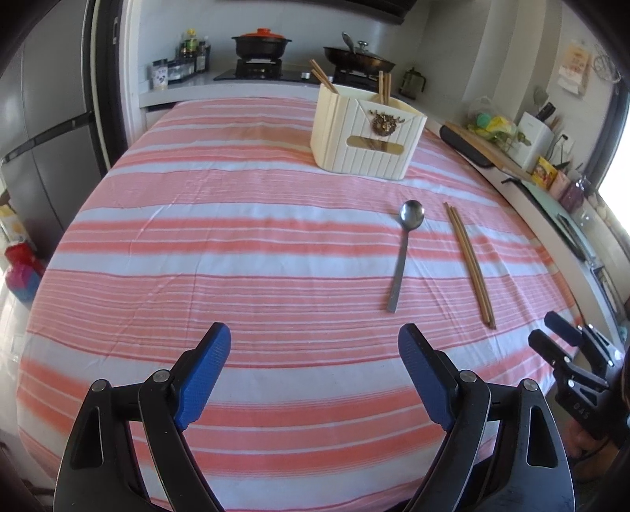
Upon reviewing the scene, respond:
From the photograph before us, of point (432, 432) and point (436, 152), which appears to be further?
point (436, 152)

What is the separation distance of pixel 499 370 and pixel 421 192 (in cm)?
30.5

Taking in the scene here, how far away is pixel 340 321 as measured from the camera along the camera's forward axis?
0.197 metres

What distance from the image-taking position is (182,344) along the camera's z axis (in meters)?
0.158

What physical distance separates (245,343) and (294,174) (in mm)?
251

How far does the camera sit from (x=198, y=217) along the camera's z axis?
0.249m

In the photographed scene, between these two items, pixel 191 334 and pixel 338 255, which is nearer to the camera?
pixel 191 334

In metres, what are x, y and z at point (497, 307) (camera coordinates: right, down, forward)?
(0.232, 0.058, 0.237)

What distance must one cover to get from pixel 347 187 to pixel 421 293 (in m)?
0.182

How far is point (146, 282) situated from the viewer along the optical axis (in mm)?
185

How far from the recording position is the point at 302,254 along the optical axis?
0.239m

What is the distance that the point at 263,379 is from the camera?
0.155 meters

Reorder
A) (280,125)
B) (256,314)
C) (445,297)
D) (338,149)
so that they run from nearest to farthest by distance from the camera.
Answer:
(256,314) → (445,297) → (338,149) → (280,125)

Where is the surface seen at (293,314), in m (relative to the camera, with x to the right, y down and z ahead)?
(-0.016, 0.044, 0.194)

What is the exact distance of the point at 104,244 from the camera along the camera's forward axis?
7.82 inches

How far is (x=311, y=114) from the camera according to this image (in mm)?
564

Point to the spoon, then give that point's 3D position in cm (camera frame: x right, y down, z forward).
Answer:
(406,252), at (10.7, -0.9, 26.6)

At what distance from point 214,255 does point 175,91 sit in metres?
0.709

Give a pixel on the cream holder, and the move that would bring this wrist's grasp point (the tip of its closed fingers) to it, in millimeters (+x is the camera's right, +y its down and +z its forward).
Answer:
[366, 138], offset (80, -215, 191)
